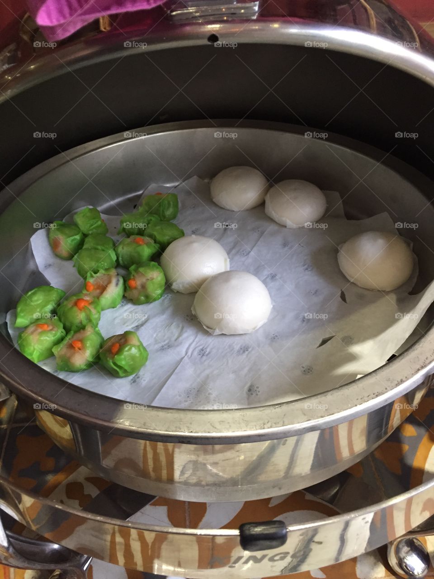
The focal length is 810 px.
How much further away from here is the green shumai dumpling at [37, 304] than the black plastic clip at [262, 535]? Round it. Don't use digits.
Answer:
Thirteen centimetres.
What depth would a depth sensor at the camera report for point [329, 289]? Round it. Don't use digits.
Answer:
Sixty-seven centimetres.
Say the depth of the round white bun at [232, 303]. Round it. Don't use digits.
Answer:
Sixty-three centimetres.
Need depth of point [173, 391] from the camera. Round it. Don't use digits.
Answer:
Sixty centimetres.
